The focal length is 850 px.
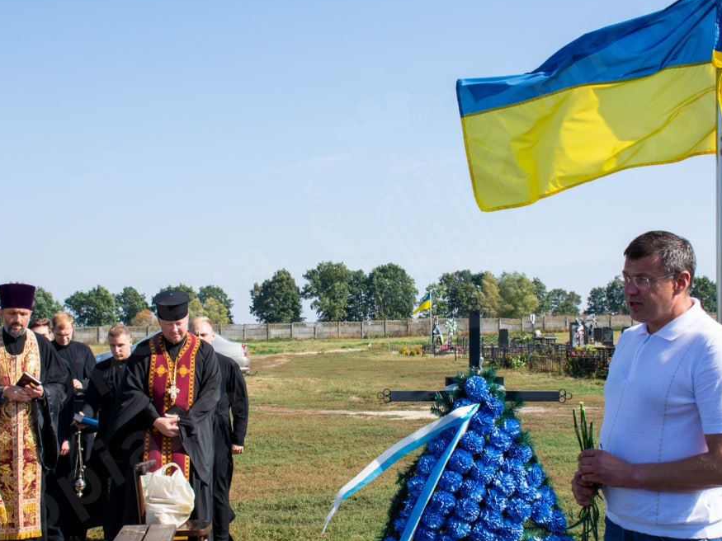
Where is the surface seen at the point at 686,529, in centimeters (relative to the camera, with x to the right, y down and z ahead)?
(107, 86, 279)

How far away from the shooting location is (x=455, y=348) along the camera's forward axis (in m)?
40.2

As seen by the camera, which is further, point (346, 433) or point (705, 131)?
point (346, 433)

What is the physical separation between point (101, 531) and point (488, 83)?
5687 millimetres

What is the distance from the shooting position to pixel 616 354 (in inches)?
126

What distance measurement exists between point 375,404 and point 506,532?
51.6 feet

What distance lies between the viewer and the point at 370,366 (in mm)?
33769

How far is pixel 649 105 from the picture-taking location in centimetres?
503

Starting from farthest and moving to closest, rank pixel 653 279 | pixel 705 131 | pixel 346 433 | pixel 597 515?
1. pixel 346 433
2. pixel 705 131
3. pixel 597 515
4. pixel 653 279

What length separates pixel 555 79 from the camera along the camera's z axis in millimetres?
5118

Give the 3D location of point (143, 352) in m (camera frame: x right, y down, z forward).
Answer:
(-1.68, 0.64, 6.52)

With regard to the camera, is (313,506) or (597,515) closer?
(597,515)

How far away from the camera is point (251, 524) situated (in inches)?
312

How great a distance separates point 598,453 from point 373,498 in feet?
21.2

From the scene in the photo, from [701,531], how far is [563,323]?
69.0 meters

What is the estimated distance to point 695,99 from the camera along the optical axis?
492cm

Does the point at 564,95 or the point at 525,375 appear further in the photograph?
the point at 525,375

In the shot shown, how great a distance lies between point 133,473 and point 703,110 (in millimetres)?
4467

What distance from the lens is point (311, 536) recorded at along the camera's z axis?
24.5 ft

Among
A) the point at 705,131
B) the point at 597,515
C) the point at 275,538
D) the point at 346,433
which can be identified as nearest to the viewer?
the point at 597,515

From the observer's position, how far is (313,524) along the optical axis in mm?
7936

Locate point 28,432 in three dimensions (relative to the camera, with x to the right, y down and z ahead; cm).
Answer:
(-251, 122, 631)

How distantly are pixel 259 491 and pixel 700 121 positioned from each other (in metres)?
6.55
